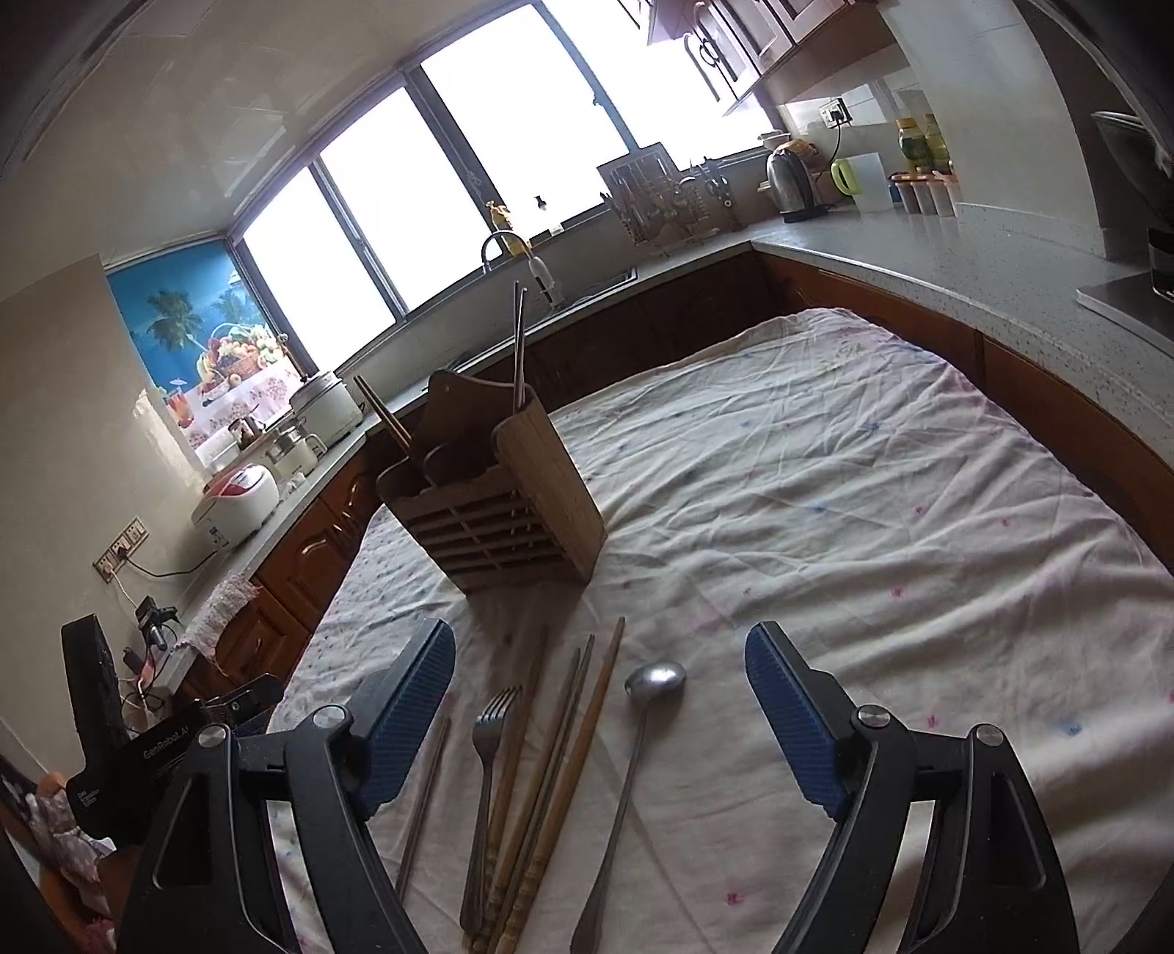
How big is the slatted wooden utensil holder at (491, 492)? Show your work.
Physical size ~ 18.3 cm
Opposite edges: (428, 392), (533, 582)
Size in the image = sqrt((533 - 428)**2 + (582 - 392)**2) = 217 px
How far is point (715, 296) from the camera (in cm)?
115.6
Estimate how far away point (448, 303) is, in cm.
176.8
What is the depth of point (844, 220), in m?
0.834
